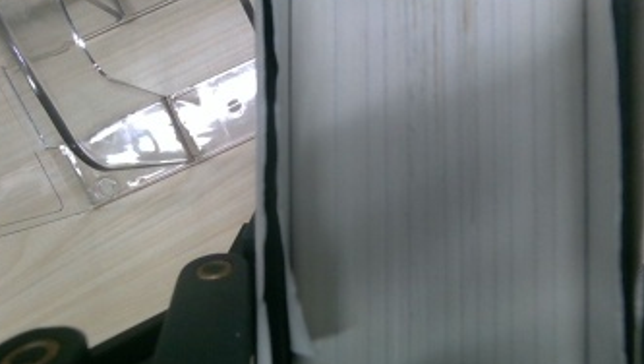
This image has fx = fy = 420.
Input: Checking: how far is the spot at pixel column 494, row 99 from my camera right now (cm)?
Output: roughly 6.3 cm
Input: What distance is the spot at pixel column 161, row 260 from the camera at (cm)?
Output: roughly 28.5 cm
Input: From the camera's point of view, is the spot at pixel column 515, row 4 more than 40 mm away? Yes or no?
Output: yes
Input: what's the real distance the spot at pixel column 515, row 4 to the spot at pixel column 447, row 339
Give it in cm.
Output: roughly 5.3 cm
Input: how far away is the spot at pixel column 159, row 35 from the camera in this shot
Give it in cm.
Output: roughly 27.2 cm
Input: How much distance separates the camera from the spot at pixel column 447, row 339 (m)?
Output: roughly 0.065 m
